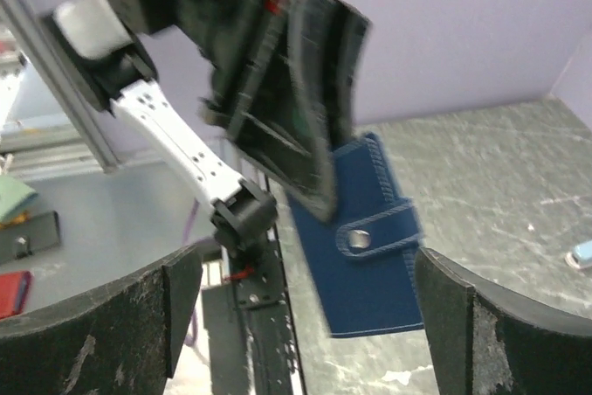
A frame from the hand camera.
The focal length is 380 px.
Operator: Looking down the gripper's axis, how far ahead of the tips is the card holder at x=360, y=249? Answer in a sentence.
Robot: In the pointing direction, the distance still to close between the jaws and the card holder at x=360, y=249 is 1.2in.
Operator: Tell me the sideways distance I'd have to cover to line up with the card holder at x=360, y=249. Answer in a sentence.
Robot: The lateral shift required before the jaws line up with the card holder at x=360, y=249 is 1.0in right.
